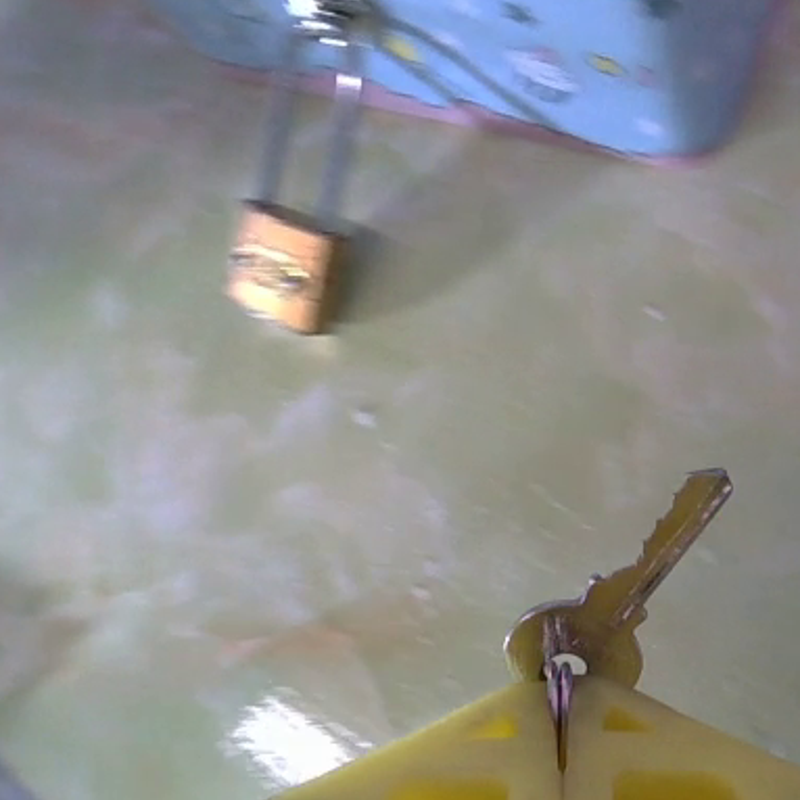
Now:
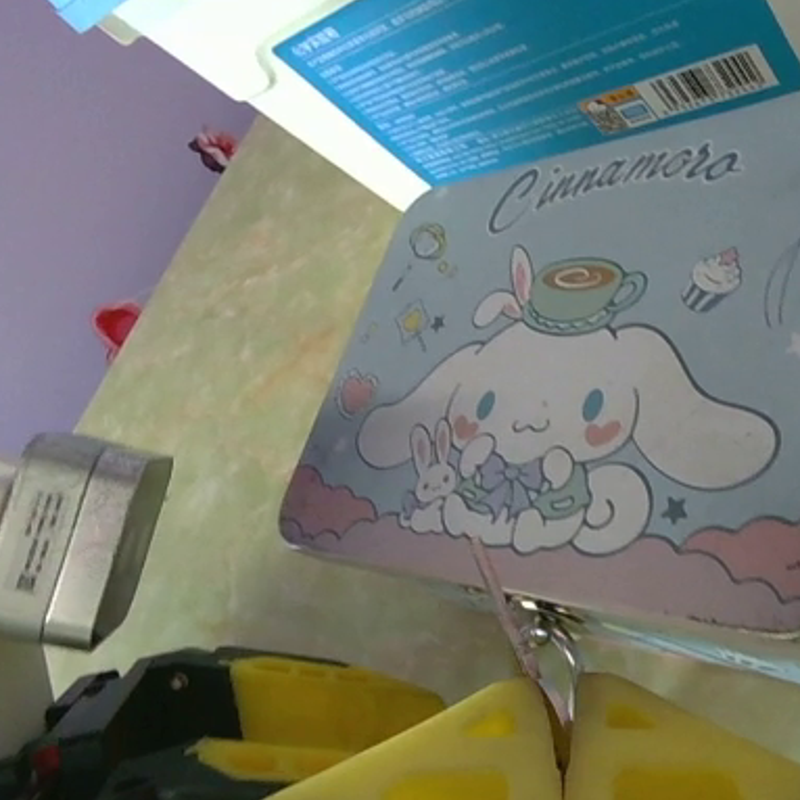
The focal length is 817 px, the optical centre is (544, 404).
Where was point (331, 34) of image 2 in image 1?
out of view
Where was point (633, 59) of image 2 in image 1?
out of view
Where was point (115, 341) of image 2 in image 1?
out of view
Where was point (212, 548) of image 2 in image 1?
out of view
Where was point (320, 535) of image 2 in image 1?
out of view
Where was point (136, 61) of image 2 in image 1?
out of view
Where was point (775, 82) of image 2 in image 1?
out of view
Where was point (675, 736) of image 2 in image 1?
on the gripper
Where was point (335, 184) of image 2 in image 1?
out of view
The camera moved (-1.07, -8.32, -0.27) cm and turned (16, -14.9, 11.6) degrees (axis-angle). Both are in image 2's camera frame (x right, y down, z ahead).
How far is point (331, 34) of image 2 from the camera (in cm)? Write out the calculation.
Match in image 1: out of view, so can't triangulate
Estimated depth ≈ 30.1 cm
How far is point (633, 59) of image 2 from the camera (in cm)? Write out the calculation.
Match in image 1: out of view, so can't triangulate
Estimated depth ≈ 28.1 cm
